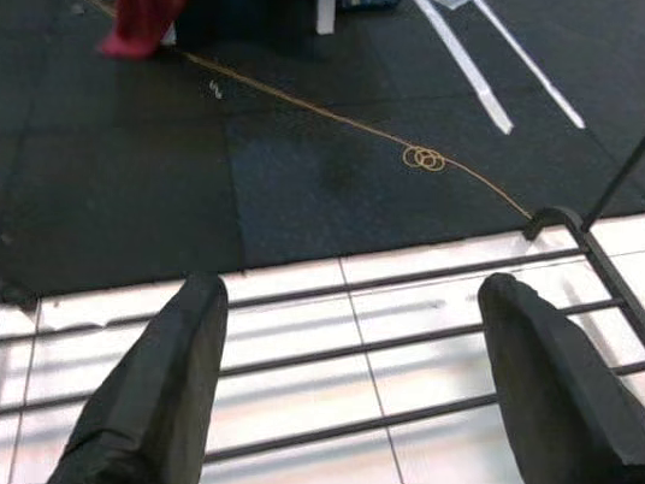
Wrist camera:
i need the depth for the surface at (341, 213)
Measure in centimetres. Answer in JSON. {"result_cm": 99.2}
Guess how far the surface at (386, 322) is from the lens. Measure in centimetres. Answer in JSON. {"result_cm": 87.7}
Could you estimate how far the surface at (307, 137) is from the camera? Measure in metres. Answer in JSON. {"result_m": 1.120}
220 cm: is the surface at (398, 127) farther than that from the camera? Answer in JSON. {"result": false}
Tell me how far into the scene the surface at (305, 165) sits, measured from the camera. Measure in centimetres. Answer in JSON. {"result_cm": 106.7}
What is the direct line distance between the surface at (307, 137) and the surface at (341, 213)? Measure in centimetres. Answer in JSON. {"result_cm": 23.4}
